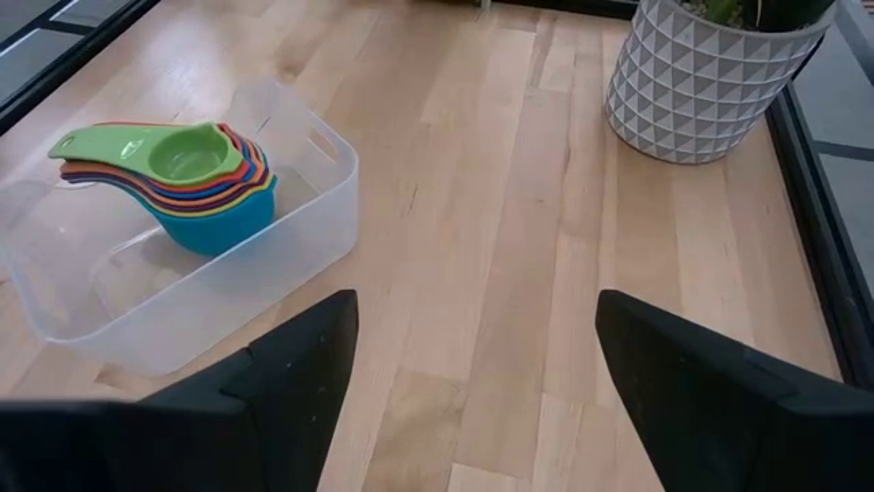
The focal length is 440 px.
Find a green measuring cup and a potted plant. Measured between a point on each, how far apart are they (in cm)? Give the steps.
Green measuring cup: pixel (180, 156), depth ≈ 30.0 cm
Potted plant: pixel (714, 53), depth ≈ 31.7 cm
Offset in the image plane ≈ 38.6 cm
Depth offset = 31.7 - 30.0 = 1.7 cm
Distance = sqrt(offset in the image plane^2 + depth offset^2) = sqrt(38.6^2 + 1.7^2) = 38.6 cm
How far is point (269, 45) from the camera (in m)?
0.504
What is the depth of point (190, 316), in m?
0.264
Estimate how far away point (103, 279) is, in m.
0.326
